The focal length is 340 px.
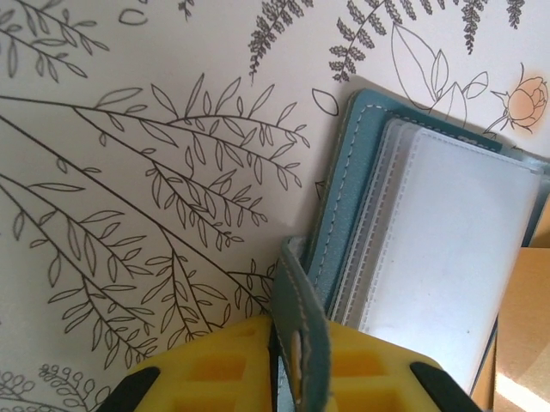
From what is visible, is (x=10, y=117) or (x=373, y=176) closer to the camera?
(x=10, y=117)

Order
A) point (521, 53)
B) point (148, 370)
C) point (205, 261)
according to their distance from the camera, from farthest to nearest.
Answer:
point (521, 53), point (205, 261), point (148, 370)

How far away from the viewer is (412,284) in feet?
0.304

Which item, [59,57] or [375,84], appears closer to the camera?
[59,57]

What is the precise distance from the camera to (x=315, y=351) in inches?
2.42

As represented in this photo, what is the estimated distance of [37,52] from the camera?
0.201ft

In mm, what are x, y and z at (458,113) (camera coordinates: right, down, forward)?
(55, -28, 102)

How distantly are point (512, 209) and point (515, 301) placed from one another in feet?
0.125

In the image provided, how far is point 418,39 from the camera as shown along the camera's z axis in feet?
0.297

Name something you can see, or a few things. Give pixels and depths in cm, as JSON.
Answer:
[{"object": "card holder", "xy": [344, 197], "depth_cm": 8.8}]

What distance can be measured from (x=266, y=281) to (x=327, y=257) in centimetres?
1.8

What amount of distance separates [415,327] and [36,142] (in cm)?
10.4

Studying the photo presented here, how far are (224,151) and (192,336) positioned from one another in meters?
0.048

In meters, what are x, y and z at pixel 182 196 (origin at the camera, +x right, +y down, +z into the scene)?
(-0.022, -0.002, 0.077)

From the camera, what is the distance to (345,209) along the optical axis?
0.088m

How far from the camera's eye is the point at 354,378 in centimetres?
5.9

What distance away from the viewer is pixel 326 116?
86 millimetres

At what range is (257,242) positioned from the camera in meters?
0.087
